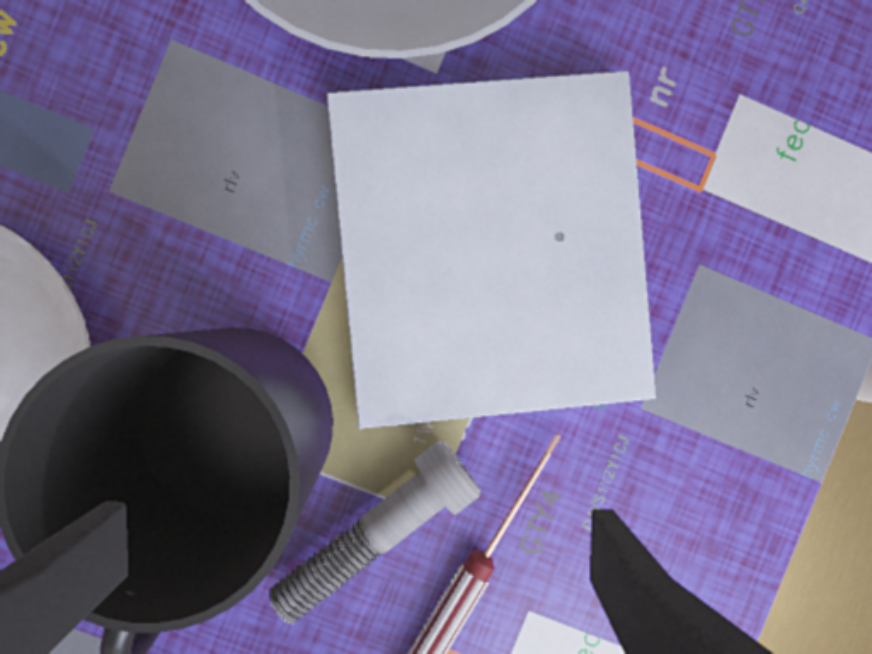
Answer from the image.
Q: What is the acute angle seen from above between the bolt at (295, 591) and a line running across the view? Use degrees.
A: 37
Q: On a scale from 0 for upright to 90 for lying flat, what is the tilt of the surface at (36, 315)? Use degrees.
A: 90
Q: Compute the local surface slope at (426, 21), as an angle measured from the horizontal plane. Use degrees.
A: 36
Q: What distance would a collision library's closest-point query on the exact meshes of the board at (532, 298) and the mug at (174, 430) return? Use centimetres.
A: 1.3
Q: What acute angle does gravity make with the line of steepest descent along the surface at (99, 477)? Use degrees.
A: 0
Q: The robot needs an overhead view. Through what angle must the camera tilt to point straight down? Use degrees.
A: 4
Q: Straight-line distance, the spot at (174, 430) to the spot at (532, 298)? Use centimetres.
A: 17.6
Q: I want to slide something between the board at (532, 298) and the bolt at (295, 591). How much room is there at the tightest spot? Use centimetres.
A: 1.0
